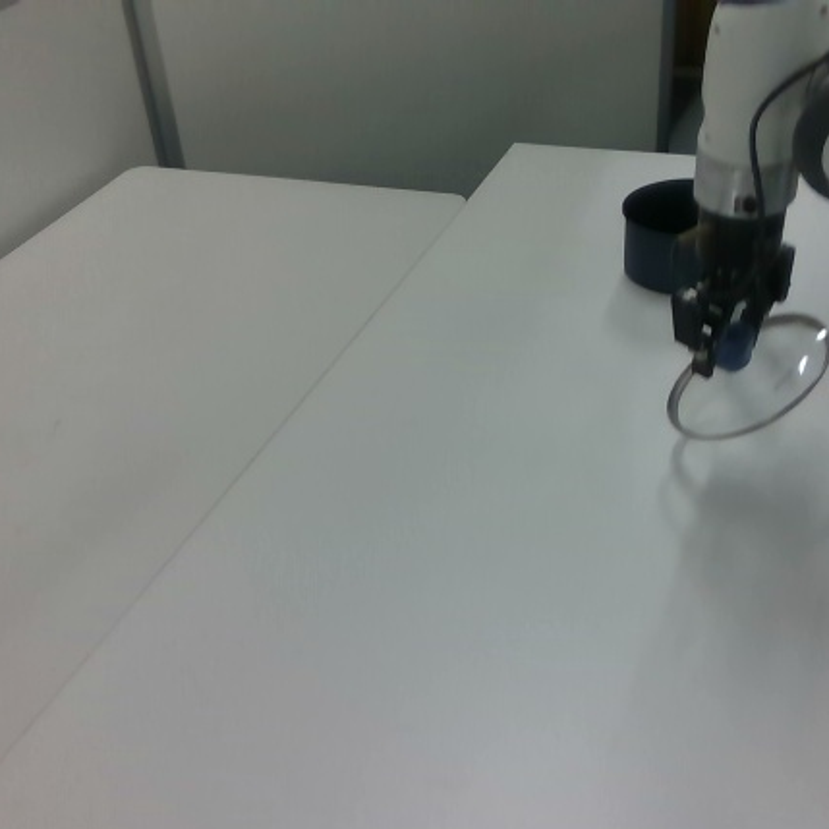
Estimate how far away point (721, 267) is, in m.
1.039
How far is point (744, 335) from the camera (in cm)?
114.8
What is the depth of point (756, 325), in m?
1.129
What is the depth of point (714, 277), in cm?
105.0
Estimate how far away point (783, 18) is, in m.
0.890
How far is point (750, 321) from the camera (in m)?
1.133
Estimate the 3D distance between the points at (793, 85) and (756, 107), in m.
0.031
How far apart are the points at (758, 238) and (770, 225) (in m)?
0.015
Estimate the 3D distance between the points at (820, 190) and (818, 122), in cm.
5.9
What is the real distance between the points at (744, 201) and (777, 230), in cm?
6.0
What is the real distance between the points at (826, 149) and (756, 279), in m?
0.226
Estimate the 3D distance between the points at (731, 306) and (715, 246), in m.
0.067
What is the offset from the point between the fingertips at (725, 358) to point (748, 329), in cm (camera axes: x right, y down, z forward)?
2.2, -2.8, -0.3
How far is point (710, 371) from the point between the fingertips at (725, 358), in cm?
3.7
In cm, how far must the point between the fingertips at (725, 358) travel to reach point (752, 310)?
5.2
